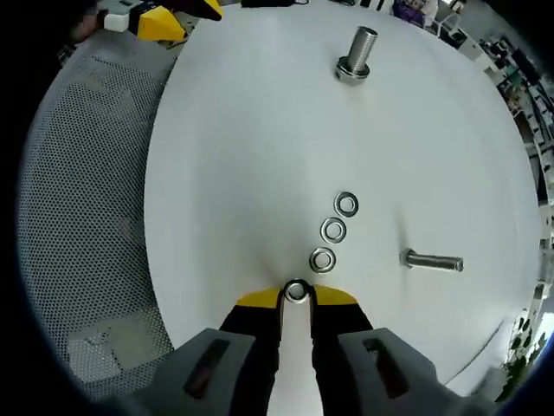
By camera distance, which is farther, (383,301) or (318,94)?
(318,94)

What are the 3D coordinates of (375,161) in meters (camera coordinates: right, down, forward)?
(0.075, -0.039, 0.141)

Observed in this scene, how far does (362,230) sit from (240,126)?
132mm

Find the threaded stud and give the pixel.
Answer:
(357,54)

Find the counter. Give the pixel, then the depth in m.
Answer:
(242,156), 0.138 m

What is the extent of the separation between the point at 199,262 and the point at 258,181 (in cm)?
7.7

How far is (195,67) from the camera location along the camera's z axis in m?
0.158

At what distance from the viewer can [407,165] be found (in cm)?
14.2

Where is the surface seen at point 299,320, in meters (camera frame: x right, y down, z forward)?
(0.009, 0.085, 0.120)

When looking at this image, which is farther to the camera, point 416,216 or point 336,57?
point 336,57

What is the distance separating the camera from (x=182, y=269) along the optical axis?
12.3cm

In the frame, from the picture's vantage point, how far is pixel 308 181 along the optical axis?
13.6 cm

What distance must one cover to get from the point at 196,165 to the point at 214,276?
0.090m

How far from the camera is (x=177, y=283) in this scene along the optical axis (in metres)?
0.121

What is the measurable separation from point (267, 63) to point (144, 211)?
0.652ft

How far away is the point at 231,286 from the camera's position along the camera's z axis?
0.123 m

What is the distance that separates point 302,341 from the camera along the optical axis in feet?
0.382

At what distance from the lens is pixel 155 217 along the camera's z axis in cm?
12.8

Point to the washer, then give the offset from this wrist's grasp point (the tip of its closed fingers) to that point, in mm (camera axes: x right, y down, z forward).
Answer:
(296, 290), offset (-5, 5, -5)
